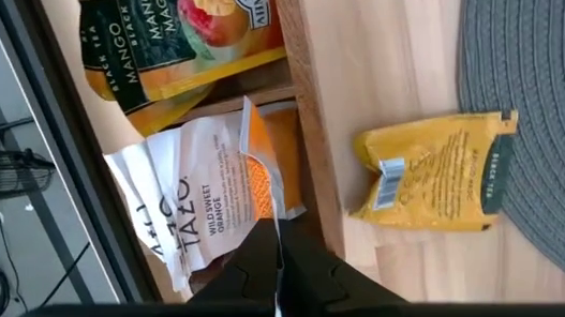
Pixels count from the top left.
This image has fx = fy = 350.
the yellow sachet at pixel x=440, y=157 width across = 0.067 m.
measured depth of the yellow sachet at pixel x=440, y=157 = 0.168 m.
